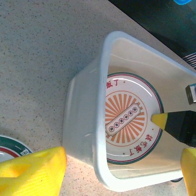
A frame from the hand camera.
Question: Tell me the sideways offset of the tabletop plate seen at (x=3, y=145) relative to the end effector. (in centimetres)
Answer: 19.7 to the left

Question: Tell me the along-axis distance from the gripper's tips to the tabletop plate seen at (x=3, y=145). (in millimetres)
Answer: 123

